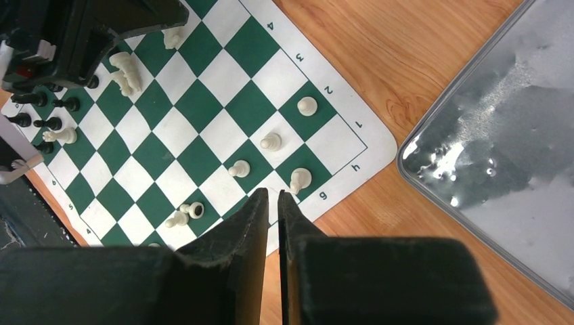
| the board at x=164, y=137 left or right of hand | Left |
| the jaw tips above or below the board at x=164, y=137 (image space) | Below |
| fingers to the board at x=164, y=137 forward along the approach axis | 4.8 in |
